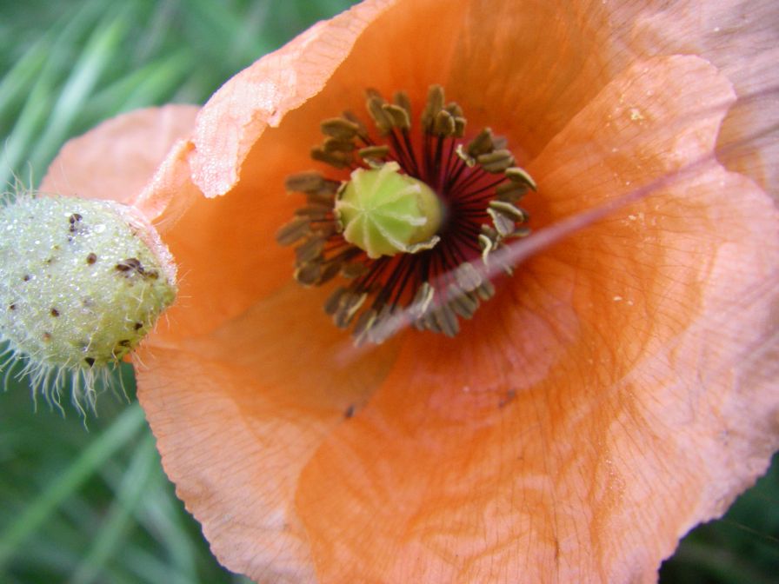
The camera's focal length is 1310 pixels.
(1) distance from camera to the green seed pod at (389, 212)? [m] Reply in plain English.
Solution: The depth of the green seed pod at (389, 212) is 0.092m.
